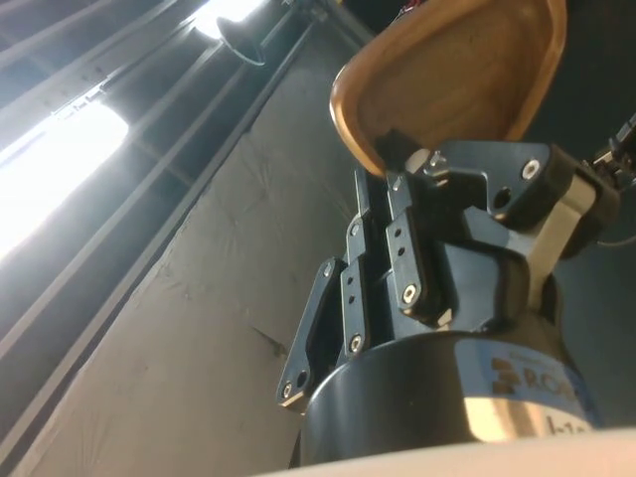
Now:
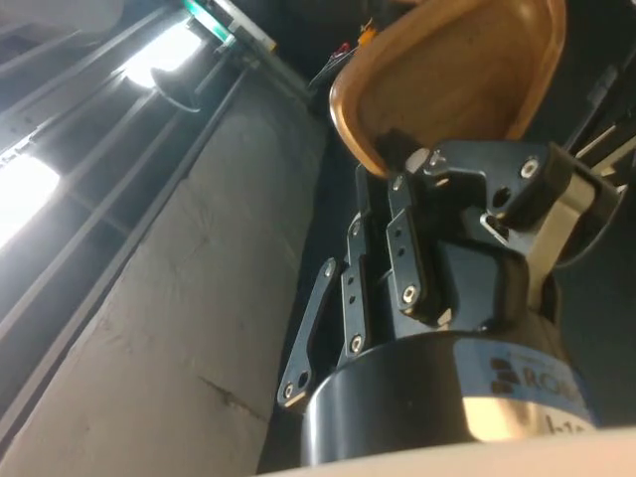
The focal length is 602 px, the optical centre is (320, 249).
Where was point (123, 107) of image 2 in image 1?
[190, 59]
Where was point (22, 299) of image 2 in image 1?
[89, 243]
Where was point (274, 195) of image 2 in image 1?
[334, 152]
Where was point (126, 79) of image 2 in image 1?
[194, 29]
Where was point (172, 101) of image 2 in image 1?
[238, 54]
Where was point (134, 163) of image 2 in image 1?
[199, 115]
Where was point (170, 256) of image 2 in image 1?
[229, 209]
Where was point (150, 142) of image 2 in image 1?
[215, 95]
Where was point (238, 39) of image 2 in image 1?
out of view
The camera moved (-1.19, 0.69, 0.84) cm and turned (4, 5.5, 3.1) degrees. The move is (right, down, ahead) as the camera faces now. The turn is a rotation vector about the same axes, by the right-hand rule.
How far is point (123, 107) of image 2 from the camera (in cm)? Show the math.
In image 1: (190, 59)
Lens distortion: small
Without the rotation = (190, 59) rotated by (-4, -5.5, -3.1) degrees = (122, 109)
Disparity in y = 109 - 107 = 2 px, too small to triangulate
Depth by eye ≈ 286.2 cm
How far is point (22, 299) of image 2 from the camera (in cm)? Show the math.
In image 1: (89, 243)
Lens distortion: small
Without the rotation = (89, 243) rotated by (-4, -5.5, -3.1) degrees = (20, 300)
Disparity in x = 20 - 22 = -2 px, too small to triangulate
Depth by eye ≈ 186.9 cm
